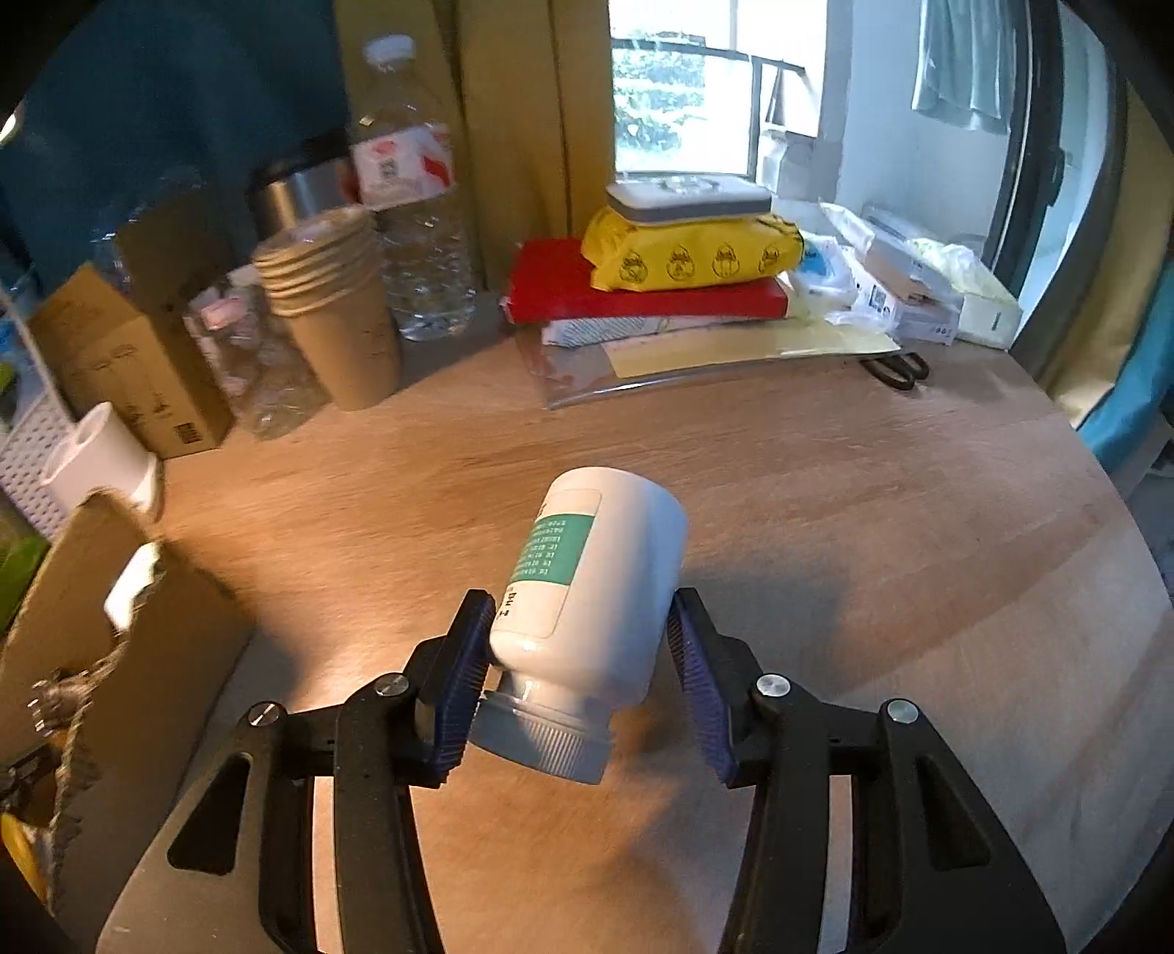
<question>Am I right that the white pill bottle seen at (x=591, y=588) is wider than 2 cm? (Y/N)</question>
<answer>Y</answer>
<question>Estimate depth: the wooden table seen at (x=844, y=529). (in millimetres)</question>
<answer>179</answer>
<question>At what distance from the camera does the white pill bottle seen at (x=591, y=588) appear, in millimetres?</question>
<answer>98</answer>
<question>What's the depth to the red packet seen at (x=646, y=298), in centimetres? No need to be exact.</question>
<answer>26</answer>
